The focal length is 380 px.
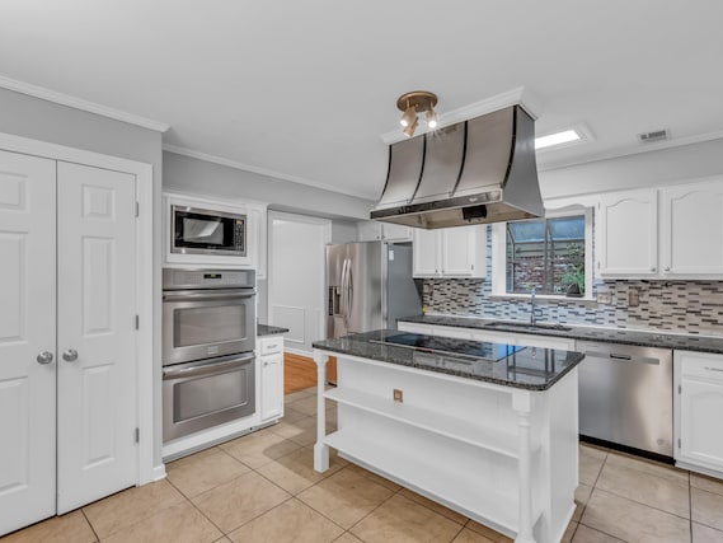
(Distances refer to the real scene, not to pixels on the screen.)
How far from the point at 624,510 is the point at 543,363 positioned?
3.54 ft

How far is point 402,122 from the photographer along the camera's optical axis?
7.21 feet

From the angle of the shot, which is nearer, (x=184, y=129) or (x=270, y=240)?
(x=184, y=129)

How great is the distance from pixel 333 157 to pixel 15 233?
2336mm

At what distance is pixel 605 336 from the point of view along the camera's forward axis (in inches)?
126

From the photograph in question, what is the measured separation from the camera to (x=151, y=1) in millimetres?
1499

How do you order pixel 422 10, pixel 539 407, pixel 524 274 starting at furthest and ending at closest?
pixel 524 274
pixel 539 407
pixel 422 10

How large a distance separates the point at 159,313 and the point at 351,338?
1.38 meters

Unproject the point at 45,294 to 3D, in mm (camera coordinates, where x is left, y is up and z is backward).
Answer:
(1833, -132, -2178)

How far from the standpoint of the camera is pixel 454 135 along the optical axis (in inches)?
98.9

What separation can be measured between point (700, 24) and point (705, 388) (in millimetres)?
2332

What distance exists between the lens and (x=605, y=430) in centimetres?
315

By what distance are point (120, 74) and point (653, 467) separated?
434cm

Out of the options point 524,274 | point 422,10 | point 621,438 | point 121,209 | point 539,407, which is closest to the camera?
point 422,10

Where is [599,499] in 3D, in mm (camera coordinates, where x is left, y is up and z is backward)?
(-1496, -1434, -2452)

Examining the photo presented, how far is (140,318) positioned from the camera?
2568 millimetres

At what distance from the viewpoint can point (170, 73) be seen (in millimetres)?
2036

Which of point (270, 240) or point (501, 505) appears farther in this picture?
point (270, 240)

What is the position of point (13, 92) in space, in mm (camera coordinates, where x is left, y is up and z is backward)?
(1947, 1001, -2099)

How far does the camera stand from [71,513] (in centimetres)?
225

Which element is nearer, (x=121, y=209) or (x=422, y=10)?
(x=422, y=10)

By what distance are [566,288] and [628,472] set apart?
1.72m

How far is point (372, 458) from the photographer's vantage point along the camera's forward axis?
2.54m
